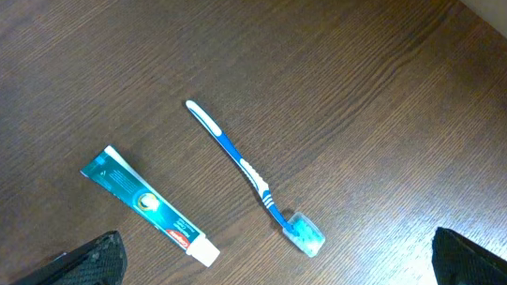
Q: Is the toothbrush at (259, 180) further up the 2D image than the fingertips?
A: Yes.
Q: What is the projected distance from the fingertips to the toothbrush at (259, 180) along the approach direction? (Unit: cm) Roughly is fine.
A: Projected onto the approach axis, the distance from the fingertips to the toothbrush at (259, 180) comes to 17cm.
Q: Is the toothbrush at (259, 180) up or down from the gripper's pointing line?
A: To aim directly at the toothbrush at (259, 180), the end effector must shift, in its own frame, down.
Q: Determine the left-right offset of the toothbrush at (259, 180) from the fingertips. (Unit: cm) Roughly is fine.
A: The side offset from the fingertips to the toothbrush at (259, 180) works out to 1cm to the left.
